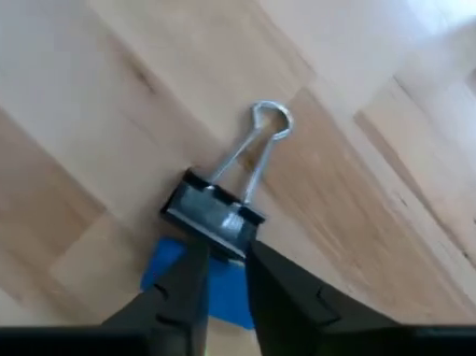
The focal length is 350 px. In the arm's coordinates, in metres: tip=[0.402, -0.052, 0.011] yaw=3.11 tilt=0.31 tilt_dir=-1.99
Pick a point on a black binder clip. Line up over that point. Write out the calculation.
Black binder clip: at (213, 211)
Spot straight below the gripper: (224, 244)
Error right in the picture ≈ -0.003 m
Error up in the picture ≈ 0.012 m
Picture right, in the arm's axes = (cos(yaw), sin(yaw)) = (cos(3.11), sin(3.11)) = (-1.000, 0.032)
Picture up, in the arm's axes = (-sin(yaw), cos(yaw)) = (-0.032, -1.000)
Move = error right · picture right + error up · picture up = -0.003 · (-1.000, 0.032) + 0.012 · (-0.032, -1.000) = (0.003, -0.012) m
Target = tip + move = (0.402, -0.052) + (0.003, -0.012) = (0.405, -0.064) m
Length of the move = √(0.003² + (-0.012)²) = 0.012 m
Lined up before the move (within 0.02 m)? 0.012 < 0.02, so yes
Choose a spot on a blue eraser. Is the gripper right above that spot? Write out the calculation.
Blue eraser: at (229, 295)
Spot straight below the gripper: (224, 244)
Error right in the picture ≈ 0.003 m
Error up in the picture ≈ -0.018 m
Picture right, in the arm's axes = (cos(yaw), sin(yaw)) = (cos(3.11), sin(3.11)) = (-1.000, 0.032)
Picture up, in the arm's axes = (-sin(yaw), cos(yaw)) = (-0.032, -1.000)
Move = error right · picture right + error up · picture up = 0.003 · (-1.000, 0.032) + (-0.018) · (-0.032, -1.000) = (-0.002, 0.018) m
Target = tip + move = (0.402, -0.052) + (-0.002, 0.018) = (0.400, -0.034) m
Length of the move = √((-0.002)² + 0.018²) = 0.018 m
Lined up (within 0.02 m)? 0.018 < 0.02, so yes
